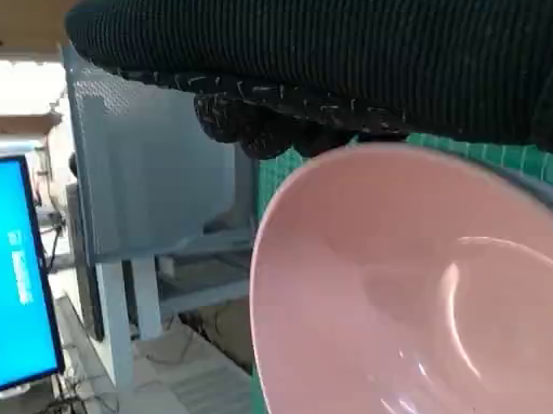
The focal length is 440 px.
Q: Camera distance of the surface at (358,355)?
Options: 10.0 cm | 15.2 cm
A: 15.2 cm
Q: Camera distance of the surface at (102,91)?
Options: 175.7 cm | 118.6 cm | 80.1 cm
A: 80.1 cm
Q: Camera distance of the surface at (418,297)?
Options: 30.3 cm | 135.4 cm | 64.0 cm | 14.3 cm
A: 14.3 cm
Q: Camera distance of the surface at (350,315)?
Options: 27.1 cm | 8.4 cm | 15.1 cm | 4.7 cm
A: 15.1 cm
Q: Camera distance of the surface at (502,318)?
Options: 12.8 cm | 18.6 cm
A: 12.8 cm
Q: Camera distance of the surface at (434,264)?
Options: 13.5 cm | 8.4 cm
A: 13.5 cm
